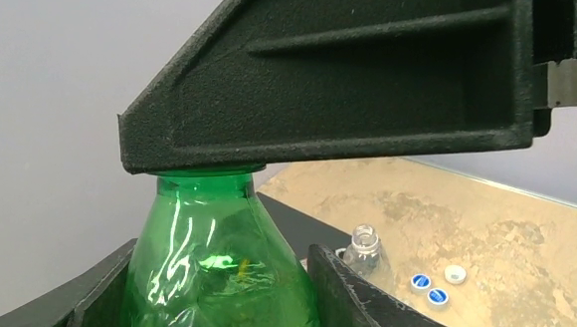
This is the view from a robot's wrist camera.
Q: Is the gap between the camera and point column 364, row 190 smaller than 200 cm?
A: Yes
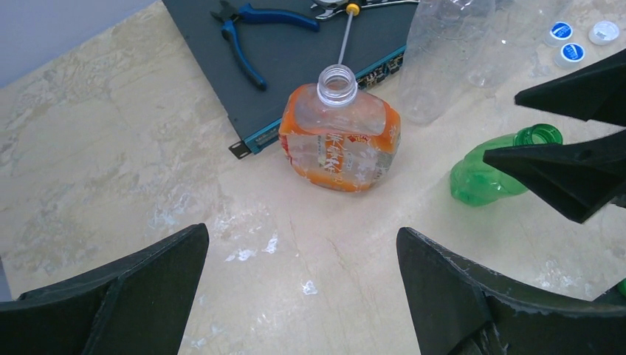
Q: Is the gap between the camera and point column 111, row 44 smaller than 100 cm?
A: Yes
